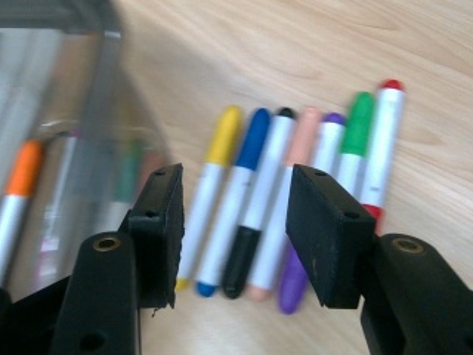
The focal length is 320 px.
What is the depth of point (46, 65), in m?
0.295
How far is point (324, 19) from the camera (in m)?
0.252
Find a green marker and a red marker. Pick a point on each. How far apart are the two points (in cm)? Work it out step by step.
Green marker: at (349, 173), depth: about 20.6 cm
Red marker: at (390, 93), depth: about 21.2 cm
Difference in the image plane: about 6.1 cm
Depth difference = 21.2 - 20.6 = 0.6 cm
Total distance = sqrt(difference in the image plane^2 + depth difference^2) = sqrt(6.1^2 + 0.6^2) = 6.1 cm
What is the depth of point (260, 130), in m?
0.225
